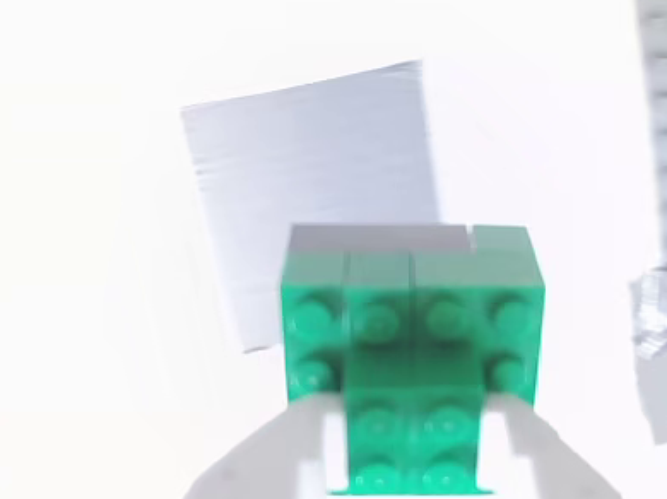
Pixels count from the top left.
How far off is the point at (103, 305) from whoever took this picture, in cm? 22.4
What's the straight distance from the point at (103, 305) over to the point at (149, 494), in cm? 6.2
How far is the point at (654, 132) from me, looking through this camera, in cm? 18.3
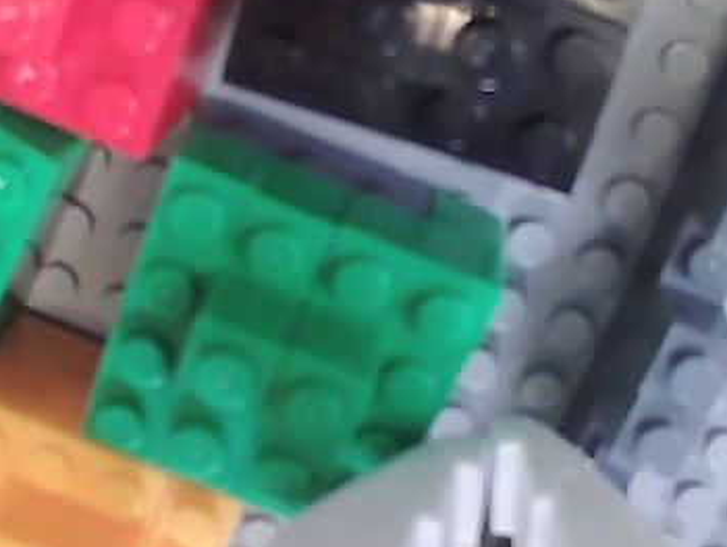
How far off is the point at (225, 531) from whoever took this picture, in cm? 11.1
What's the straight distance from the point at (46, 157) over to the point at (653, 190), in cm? 6.0
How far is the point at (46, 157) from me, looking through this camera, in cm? 9.7
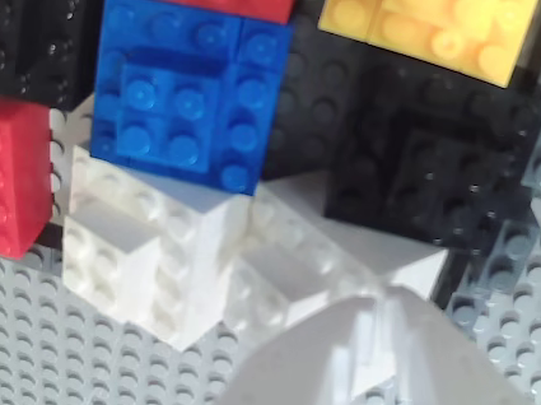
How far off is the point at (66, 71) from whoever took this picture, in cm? 11.4
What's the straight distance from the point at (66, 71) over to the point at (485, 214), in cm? 7.7
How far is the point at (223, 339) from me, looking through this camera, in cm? 16.3
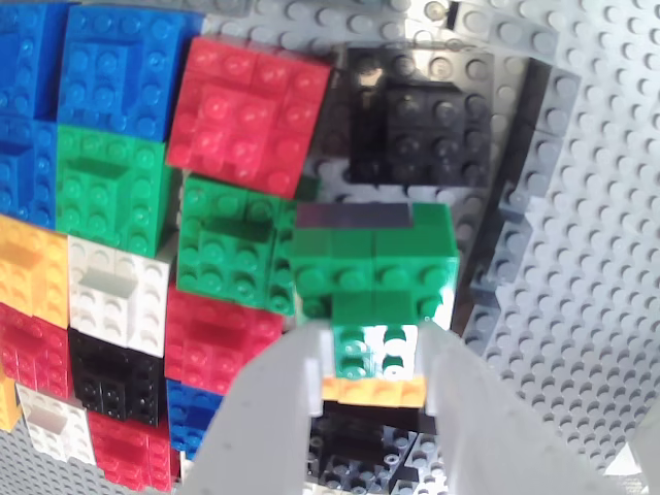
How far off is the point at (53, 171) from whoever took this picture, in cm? 12.4
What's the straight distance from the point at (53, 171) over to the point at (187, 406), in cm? 7.6
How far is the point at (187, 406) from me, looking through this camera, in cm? 14.8
